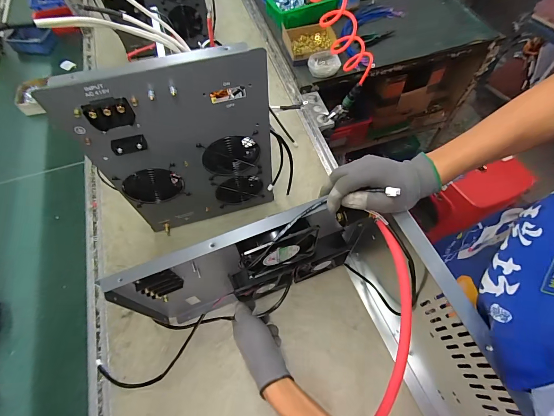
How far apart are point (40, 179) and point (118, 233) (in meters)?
0.322

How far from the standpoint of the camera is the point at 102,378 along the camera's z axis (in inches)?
23.82

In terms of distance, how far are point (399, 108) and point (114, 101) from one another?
45.11 inches

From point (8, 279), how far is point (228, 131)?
2.203ft

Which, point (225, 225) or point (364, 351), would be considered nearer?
point (364, 351)

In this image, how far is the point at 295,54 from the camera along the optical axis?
104.3 centimetres

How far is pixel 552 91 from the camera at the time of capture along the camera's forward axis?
33.4 cm

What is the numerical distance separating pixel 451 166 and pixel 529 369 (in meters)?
0.232

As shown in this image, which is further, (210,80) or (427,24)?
(427,24)

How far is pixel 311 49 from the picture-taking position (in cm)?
106.1

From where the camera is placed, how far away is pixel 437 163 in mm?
398

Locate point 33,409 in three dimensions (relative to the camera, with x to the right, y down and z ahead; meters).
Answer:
(-0.485, 0.401, 0.590)

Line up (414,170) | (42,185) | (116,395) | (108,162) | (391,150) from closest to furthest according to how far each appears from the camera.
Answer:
(414,170)
(108,162)
(116,395)
(42,185)
(391,150)

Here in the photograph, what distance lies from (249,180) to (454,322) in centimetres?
45.8

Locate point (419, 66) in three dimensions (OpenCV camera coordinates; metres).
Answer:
(0.513, -0.510, 1.068)

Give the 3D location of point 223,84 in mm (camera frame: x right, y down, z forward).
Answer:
(-78, -183, 437)

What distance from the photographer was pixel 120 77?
38.8 centimetres

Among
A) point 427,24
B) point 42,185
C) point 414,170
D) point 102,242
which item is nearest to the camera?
point 414,170

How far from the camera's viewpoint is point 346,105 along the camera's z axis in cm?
88.8

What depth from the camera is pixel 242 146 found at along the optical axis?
56.5cm

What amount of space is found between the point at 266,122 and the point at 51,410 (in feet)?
2.315

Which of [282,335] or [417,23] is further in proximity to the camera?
[417,23]

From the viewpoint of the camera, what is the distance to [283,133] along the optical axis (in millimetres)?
857
